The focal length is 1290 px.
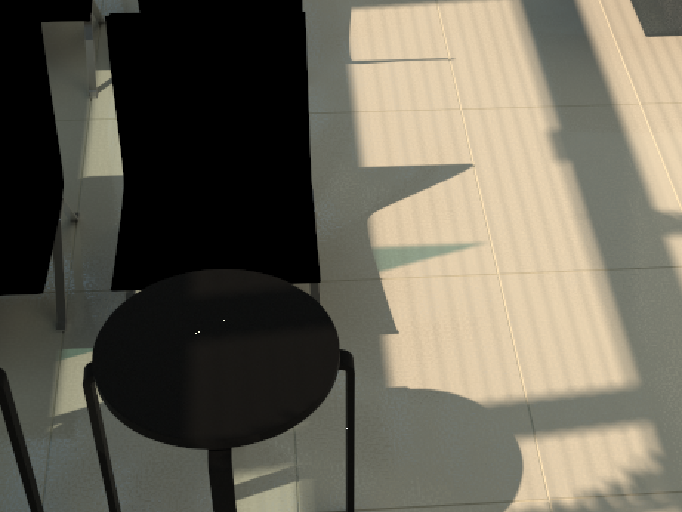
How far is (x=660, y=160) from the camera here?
220 inches

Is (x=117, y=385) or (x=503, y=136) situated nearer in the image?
(x=117, y=385)

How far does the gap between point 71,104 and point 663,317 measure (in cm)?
278

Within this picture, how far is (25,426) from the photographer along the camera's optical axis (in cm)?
441

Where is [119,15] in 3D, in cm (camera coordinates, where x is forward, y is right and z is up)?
(475, -78, 84)

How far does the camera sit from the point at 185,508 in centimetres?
413

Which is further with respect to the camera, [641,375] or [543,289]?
[543,289]

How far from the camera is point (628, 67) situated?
6159 mm

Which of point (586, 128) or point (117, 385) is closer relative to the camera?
point (117, 385)

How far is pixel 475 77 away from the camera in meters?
6.09

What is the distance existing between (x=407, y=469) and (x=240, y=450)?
568mm

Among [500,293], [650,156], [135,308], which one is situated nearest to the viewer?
[135,308]

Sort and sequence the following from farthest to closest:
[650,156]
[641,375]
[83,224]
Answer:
[650,156] → [83,224] → [641,375]

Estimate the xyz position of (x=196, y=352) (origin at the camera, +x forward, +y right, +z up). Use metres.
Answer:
(3.58, -0.40, -0.27)

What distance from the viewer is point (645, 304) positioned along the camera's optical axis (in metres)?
4.88

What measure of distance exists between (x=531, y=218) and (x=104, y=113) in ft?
6.43

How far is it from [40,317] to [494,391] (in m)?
1.70

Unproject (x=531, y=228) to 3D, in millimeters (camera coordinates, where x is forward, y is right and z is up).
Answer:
(5235, 773, 106)

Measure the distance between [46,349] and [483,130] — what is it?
218cm

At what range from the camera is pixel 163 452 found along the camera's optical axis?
14.2 feet

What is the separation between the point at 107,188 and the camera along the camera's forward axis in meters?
5.43

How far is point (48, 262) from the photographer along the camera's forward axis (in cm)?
457

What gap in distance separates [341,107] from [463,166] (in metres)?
0.68
